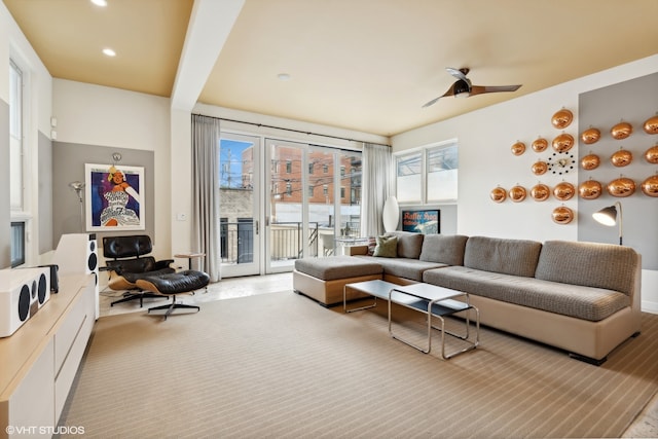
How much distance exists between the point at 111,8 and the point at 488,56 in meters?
3.71

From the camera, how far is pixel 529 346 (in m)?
2.58

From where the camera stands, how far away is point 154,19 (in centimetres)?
284

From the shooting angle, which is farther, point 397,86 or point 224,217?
point 224,217

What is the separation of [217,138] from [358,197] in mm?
3117

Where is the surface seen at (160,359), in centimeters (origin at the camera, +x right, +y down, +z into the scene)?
(-127, 106, 235)

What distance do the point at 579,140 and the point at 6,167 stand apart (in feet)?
20.2

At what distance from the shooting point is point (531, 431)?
156 centimetres

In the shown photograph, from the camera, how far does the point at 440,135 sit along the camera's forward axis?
230 inches

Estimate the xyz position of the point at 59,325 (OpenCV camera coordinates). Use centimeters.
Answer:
(-136, 53, 156)

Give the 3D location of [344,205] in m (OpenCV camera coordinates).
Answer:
(0.34, -0.31, 6.63)

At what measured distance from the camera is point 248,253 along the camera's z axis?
5551 millimetres

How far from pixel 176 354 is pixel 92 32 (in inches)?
124

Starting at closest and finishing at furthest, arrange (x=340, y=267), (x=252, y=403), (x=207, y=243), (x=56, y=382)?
(x=56, y=382)
(x=252, y=403)
(x=340, y=267)
(x=207, y=243)

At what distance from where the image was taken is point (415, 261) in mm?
4281

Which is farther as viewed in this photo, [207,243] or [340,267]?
[207,243]

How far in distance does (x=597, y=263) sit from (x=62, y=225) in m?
6.10

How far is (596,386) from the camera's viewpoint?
1976 mm

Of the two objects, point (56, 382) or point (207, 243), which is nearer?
point (56, 382)

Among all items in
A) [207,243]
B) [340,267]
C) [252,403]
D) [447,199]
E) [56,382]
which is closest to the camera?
[56,382]

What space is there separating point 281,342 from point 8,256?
2434 millimetres

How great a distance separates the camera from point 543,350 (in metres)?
2.52

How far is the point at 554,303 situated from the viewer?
247 centimetres
